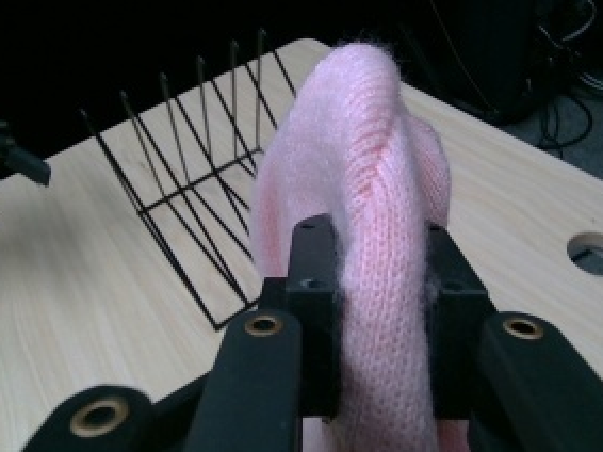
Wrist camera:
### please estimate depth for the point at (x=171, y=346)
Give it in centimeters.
40 cm

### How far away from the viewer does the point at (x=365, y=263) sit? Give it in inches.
3 in

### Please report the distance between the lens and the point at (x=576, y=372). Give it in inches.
2 in

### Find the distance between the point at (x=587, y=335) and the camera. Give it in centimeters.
34 cm

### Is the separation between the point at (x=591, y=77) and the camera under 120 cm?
no

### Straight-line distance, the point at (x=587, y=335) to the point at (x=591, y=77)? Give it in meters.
1.73 m

